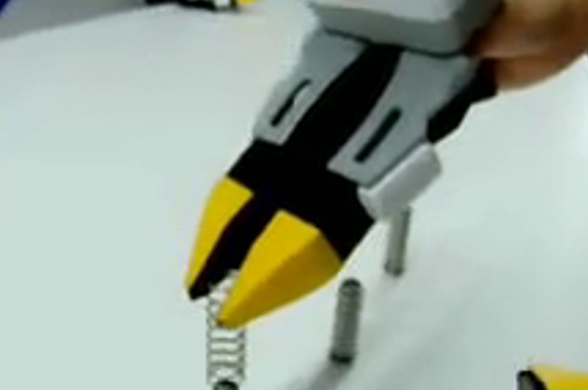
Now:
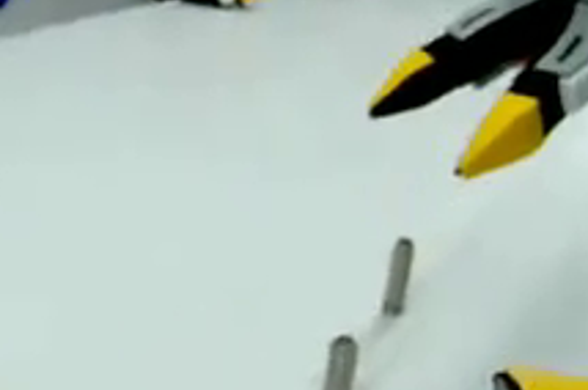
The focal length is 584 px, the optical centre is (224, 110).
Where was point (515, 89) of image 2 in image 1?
moved
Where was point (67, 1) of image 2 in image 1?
[62, 8]
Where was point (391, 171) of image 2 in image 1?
hidden
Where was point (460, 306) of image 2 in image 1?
[456, 268]
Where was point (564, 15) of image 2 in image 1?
moved
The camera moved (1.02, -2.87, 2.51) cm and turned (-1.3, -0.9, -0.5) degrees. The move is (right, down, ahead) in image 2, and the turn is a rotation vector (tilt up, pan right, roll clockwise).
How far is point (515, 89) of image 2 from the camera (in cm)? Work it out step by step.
Match in image 1: it moved, so can't triangulate
Estimated depth ≈ 26.1 cm
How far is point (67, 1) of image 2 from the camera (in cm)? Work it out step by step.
Match in image 1: (62, 8)
Lens distortion: small
Without the rotation = (62, 8) rotated by (1.3, 0.9, 0.5) degrees = (72, -7)
Disparity in y = -7 - 1 = -8 px, too small to triangulate
Estimated depth ≈ 251.6 cm
